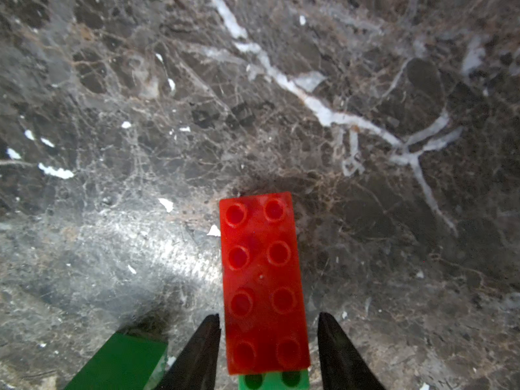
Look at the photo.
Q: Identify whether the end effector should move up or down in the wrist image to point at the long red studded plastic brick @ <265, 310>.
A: up
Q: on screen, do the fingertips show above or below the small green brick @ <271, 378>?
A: above
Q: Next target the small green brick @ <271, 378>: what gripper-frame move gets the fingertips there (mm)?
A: right 2 mm, down 10 mm, back 14 mm
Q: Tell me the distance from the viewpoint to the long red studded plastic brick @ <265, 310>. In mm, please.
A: about 85 mm
